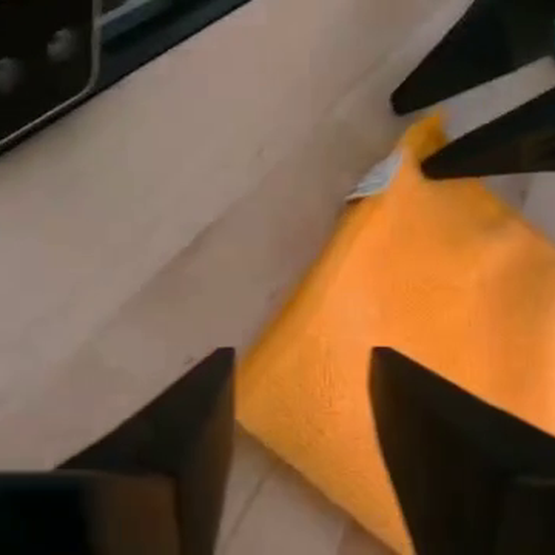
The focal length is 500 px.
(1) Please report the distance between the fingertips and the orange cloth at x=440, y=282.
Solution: Approx. 9.6 centimeters.
